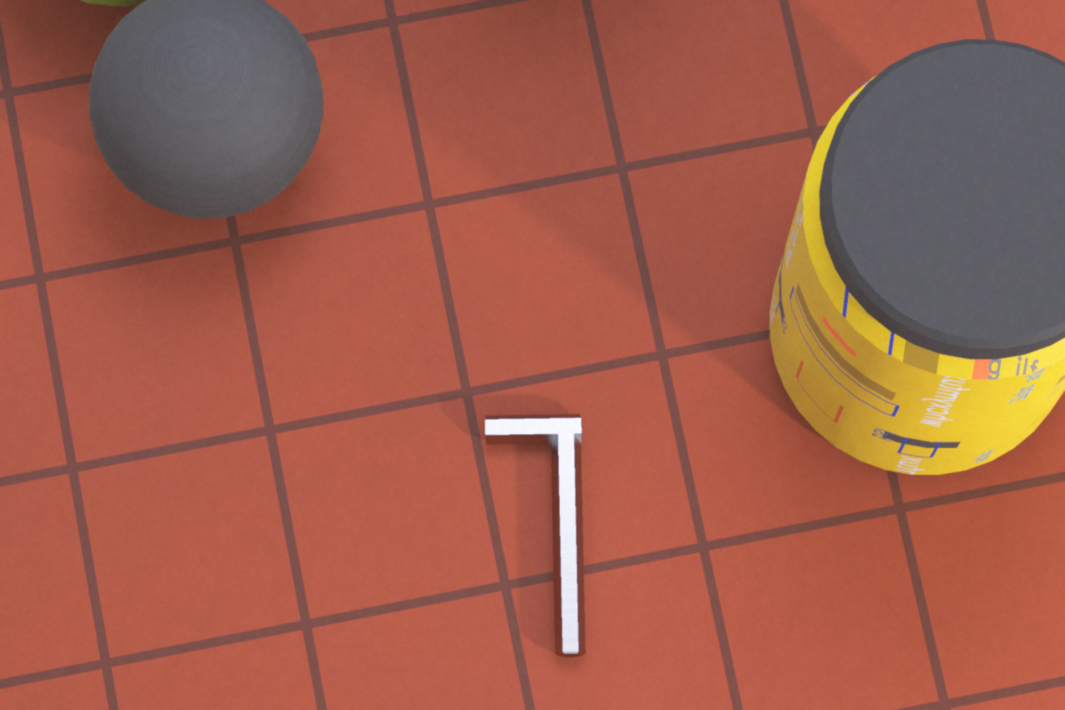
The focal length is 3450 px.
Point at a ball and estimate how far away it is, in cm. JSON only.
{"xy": [205, 105], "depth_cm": 95.2}
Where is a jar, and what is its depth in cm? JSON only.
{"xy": [931, 261], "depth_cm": 86.1}
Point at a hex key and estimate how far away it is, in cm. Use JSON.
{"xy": [562, 513], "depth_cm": 98.3}
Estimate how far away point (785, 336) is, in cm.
96.2
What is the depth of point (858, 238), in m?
0.862
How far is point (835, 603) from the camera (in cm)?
98.5
